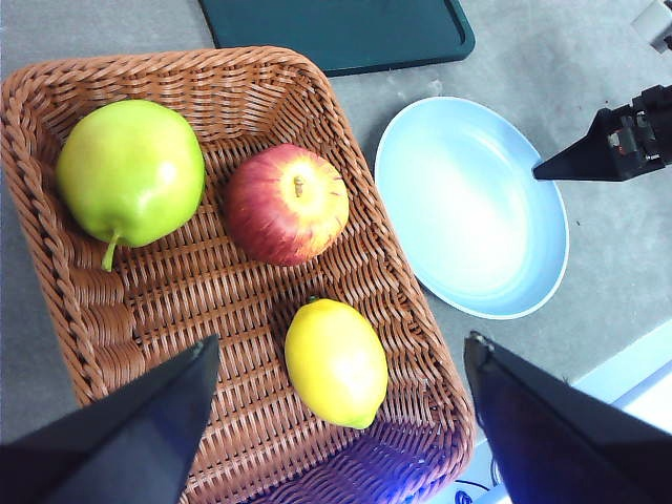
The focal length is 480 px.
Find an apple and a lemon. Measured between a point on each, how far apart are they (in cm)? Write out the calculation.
Apple: at (286, 205), depth: about 26.6 cm
Lemon: at (334, 362), depth: about 26.7 cm
Offset in the image plane: about 9.2 cm
Depth offset = 26.7 - 26.6 = 0.1 cm
Total distance = sqrt(offset in the image plane^2 + depth offset^2) = sqrt(9.2^2 + 0.1^2) = 9.2 cm
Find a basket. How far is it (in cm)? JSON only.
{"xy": [226, 273], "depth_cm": 31.0}
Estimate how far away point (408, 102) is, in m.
0.440
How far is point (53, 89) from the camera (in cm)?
25.7
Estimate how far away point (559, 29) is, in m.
0.575
